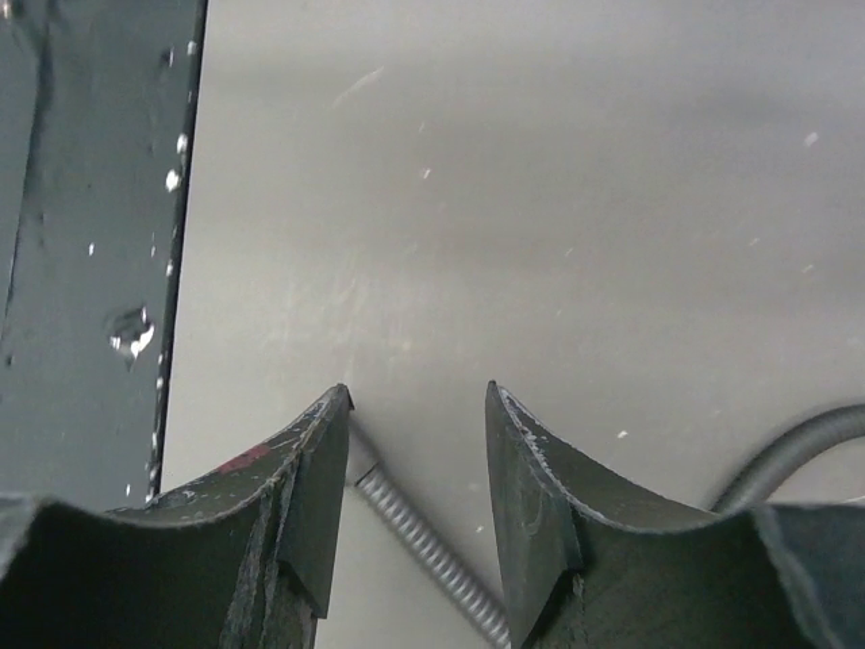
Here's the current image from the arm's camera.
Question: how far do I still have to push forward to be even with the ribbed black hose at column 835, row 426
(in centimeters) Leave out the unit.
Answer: 3.1

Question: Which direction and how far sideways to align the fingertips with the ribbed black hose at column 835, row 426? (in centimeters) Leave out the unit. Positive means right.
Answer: 17.6

